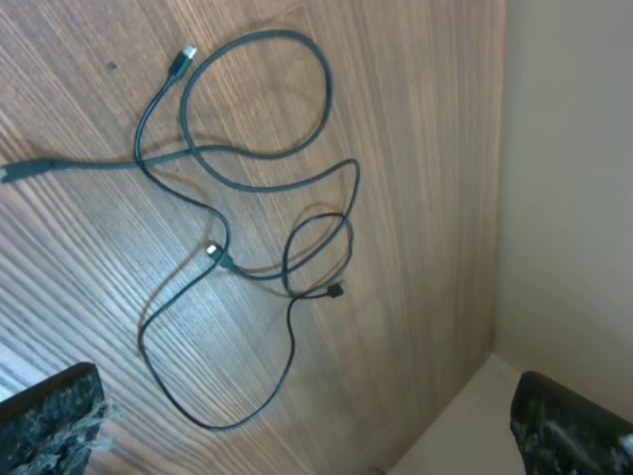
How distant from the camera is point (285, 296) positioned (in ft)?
1.53

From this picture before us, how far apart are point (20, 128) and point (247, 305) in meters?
0.25

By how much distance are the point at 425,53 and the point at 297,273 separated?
0.27 m

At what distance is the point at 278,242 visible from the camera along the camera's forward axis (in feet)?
1.40

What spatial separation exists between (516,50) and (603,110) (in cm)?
12.6

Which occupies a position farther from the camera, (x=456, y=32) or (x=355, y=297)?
(x=355, y=297)

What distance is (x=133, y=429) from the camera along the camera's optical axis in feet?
1.33

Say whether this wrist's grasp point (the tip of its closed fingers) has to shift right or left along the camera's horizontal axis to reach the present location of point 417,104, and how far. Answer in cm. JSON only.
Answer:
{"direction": "right", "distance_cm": 11.4}

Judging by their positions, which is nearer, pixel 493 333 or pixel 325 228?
pixel 325 228

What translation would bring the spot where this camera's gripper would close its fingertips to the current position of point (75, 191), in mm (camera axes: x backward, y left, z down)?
(-191, 161, -65)

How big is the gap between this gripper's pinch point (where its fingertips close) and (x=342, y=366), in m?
0.54

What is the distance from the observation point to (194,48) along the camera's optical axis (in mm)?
296

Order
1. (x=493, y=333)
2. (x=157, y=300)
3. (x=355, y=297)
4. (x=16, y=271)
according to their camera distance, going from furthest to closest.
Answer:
(x=493, y=333), (x=355, y=297), (x=157, y=300), (x=16, y=271)

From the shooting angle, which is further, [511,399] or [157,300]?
[511,399]

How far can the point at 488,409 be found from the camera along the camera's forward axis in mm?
993

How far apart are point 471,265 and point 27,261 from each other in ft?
2.15

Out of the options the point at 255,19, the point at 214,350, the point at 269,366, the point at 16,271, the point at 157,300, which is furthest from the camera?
the point at 269,366

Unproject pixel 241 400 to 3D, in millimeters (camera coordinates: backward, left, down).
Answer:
(-496, 87, 190)

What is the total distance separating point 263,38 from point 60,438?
0.31 metres

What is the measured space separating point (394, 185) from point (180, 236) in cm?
26.8

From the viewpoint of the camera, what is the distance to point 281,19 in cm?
33.0

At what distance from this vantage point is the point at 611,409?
0.85 metres

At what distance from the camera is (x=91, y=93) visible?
0.27m

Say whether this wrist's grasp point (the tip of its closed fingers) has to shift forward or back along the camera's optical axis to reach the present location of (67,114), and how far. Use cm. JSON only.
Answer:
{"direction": "forward", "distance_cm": 16.9}

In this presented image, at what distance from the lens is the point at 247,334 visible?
454 millimetres

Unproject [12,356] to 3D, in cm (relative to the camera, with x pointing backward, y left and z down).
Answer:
(-30.4, 22.0, 8.6)

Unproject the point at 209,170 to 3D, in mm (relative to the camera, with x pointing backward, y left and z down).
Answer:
(-343, 86, -53)
